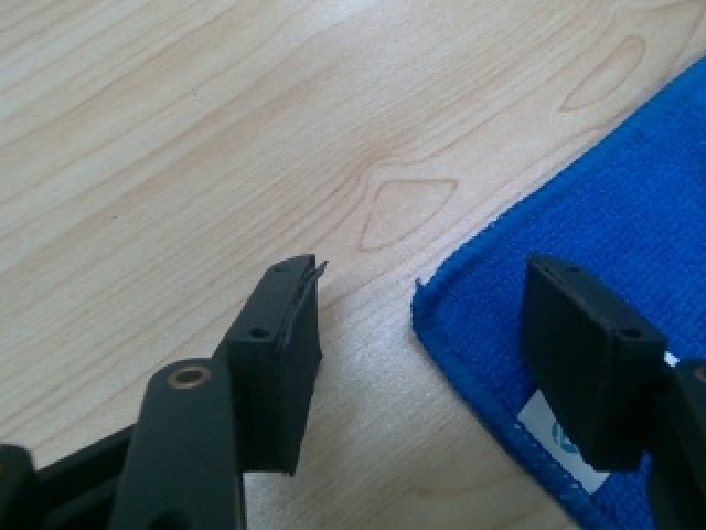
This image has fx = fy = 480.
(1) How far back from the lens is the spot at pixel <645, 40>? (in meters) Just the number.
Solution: 0.136
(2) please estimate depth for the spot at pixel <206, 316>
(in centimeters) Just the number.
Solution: 11.7
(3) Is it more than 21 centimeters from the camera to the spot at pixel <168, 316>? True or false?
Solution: false
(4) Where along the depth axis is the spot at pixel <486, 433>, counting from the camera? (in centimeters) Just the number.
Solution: 10.4
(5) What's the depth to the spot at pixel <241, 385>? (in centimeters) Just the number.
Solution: 7.1
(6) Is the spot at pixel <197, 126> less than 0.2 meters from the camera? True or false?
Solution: true
